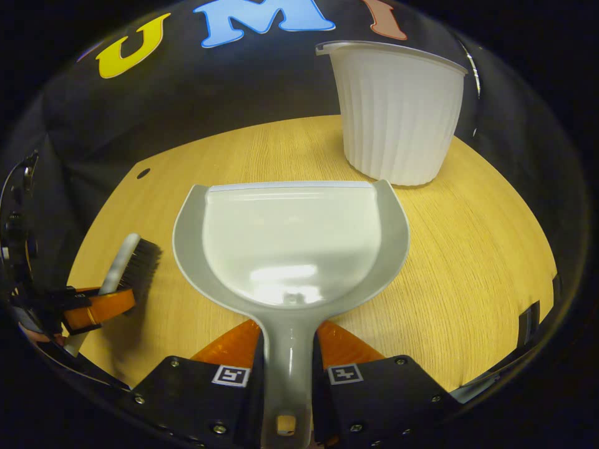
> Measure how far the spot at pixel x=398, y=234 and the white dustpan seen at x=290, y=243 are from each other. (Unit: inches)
Approx. 3.7 inches
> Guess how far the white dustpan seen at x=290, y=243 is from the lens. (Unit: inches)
Approx. 6.9 inches
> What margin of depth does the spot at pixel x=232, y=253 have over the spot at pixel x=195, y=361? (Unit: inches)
Approx. 4.2 inches
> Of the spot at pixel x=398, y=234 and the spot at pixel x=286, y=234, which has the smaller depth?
The spot at pixel x=398, y=234
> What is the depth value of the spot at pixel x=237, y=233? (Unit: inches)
Approx. 7.0 inches
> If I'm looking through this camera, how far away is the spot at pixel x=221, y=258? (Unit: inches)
Approx. 6.5 inches
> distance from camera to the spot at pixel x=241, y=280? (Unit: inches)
Approx. 6.1 inches
